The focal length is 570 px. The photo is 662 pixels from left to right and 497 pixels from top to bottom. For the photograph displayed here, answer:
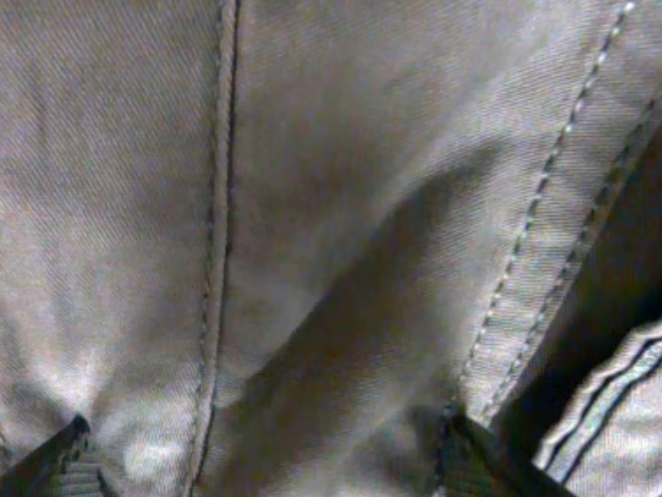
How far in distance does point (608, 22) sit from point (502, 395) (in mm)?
59

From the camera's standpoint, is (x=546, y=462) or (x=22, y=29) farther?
(x=546, y=462)

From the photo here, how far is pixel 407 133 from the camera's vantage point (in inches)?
3.17

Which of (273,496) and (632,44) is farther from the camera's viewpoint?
(273,496)

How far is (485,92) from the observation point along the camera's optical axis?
0.079m

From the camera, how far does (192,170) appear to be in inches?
3.14

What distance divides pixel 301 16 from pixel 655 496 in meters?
0.107

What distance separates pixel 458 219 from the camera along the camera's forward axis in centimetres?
8.6

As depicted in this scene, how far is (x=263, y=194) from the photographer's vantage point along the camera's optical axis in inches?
3.27

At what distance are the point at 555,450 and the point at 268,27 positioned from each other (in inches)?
3.30

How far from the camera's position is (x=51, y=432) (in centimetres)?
9.5

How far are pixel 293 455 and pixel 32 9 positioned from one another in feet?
0.260

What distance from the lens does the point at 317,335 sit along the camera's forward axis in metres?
0.095

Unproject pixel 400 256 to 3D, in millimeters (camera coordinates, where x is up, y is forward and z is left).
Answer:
(-1, 89, -10)

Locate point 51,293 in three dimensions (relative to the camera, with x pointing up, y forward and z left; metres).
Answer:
(-0.007, 0.085, 0.044)

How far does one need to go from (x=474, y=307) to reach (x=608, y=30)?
43 millimetres

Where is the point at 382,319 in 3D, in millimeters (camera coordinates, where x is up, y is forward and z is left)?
(-11, 92, -8)

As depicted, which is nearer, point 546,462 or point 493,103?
point 493,103

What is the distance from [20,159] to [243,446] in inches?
2.37

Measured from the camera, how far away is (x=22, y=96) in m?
0.073

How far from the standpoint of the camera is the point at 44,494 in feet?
0.234
